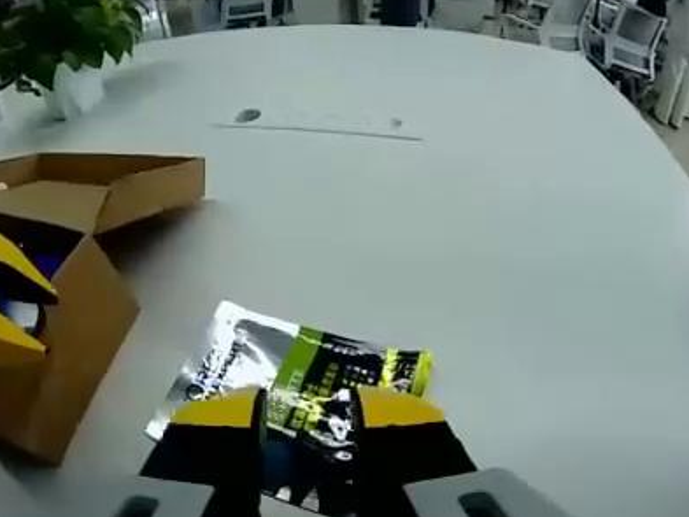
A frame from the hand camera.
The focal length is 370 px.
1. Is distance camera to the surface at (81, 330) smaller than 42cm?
Yes
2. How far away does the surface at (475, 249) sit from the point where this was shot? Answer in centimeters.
30.6
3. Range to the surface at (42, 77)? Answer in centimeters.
42.7
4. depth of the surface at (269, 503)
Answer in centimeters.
17.9
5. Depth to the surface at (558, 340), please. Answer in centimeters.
24.1
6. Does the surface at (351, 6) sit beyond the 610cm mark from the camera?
No
